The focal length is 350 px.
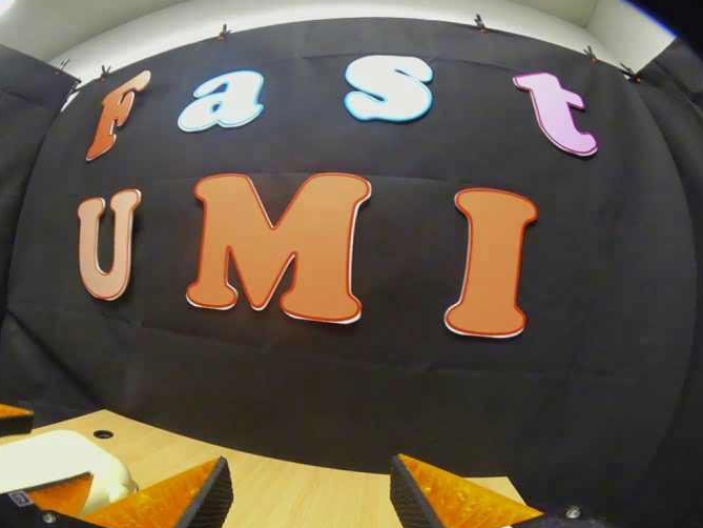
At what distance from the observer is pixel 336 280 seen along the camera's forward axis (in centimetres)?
62.0

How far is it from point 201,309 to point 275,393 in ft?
0.848

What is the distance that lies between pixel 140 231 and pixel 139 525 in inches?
31.31

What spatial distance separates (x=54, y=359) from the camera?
72.3 cm

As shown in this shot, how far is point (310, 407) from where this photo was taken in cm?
62.2

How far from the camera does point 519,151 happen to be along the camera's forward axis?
23.46 inches

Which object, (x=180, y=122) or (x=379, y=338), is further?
(x=180, y=122)

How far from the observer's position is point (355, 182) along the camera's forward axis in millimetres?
629

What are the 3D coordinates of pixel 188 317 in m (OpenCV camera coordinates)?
(-0.353, 0.123, 0.667)

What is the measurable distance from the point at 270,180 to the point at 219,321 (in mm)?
347

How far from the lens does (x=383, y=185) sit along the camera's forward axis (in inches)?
24.61

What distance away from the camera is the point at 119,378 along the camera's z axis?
69.4 cm

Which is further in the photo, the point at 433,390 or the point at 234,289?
the point at 234,289

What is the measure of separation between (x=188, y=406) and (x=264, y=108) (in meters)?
0.809

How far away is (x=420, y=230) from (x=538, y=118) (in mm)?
421

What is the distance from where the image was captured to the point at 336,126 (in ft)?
2.132

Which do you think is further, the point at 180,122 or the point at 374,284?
the point at 180,122

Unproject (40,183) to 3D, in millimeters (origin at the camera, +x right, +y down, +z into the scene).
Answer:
(-1064, -398, 783)

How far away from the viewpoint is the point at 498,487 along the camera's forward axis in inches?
20.81

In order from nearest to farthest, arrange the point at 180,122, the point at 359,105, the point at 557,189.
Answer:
the point at 557,189
the point at 359,105
the point at 180,122

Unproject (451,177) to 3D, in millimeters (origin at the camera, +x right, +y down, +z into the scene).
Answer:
(192, -192, 611)

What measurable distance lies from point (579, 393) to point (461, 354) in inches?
12.00

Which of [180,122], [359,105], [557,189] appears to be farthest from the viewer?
[180,122]
